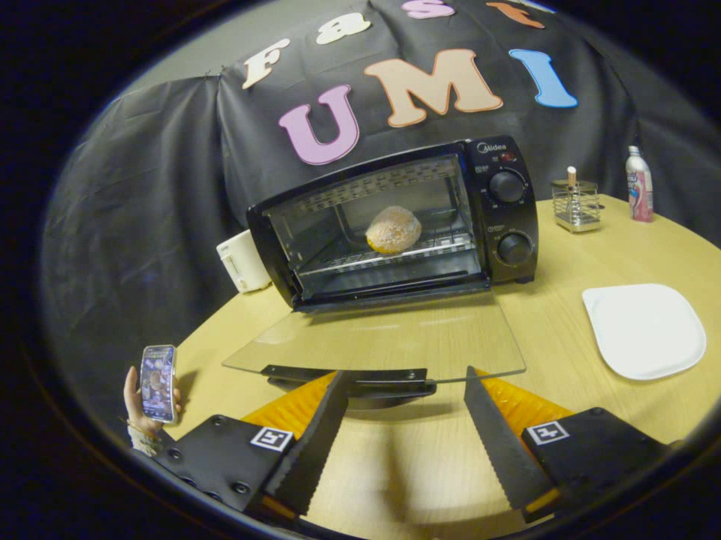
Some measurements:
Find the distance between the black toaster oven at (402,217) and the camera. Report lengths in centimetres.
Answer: 28.5 centimetres
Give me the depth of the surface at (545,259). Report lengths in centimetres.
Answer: 28.5 centimetres
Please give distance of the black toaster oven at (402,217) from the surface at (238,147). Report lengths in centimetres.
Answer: 95.4 centimetres
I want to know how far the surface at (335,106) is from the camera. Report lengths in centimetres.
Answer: 63.8 centimetres
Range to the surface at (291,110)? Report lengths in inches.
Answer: 27.3 inches
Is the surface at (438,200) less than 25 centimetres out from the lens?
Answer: nope
